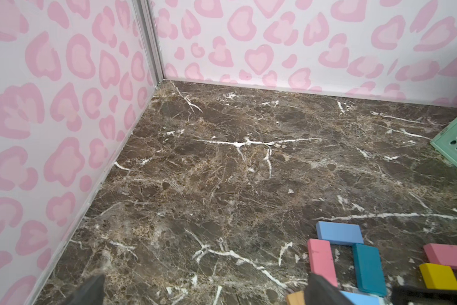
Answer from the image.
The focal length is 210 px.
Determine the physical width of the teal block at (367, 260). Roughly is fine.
0.04 m
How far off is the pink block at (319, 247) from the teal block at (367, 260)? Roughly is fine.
0.06 m
